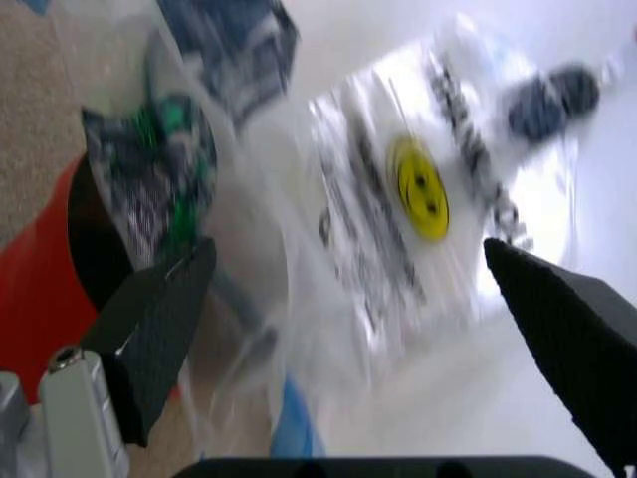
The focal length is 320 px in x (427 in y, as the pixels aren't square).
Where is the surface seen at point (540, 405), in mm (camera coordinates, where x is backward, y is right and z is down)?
(-429, 303, 165)

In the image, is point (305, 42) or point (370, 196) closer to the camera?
point (370, 196)

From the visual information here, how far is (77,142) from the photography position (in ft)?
1.39

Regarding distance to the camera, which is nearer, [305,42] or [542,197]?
[542,197]

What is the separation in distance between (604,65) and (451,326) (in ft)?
1.15

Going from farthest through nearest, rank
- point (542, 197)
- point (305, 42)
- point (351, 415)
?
point (305, 42)
point (351, 415)
point (542, 197)

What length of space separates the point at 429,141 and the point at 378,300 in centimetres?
19.5

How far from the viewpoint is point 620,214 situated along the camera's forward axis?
419mm

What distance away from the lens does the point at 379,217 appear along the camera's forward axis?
50.7 cm

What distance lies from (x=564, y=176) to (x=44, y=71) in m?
0.69

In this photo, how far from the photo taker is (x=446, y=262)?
462mm

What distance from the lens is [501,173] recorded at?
1.477ft

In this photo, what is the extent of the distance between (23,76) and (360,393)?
56.5cm

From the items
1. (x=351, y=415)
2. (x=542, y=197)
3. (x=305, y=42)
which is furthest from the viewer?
(x=305, y=42)

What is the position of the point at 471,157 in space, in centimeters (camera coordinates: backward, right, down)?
(-46.5, 22.6, -9.1)

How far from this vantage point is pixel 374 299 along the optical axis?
49.2 centimetres

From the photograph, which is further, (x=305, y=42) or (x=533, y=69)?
(x=305, y=42)

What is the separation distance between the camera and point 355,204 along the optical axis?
51.9 cm

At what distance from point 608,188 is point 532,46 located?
0.627 ft

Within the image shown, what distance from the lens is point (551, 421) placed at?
0.42 metres

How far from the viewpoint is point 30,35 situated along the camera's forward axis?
0.42 meters

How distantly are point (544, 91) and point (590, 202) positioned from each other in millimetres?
130

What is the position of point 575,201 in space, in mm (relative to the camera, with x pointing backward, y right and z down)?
(-441, 360, -41)
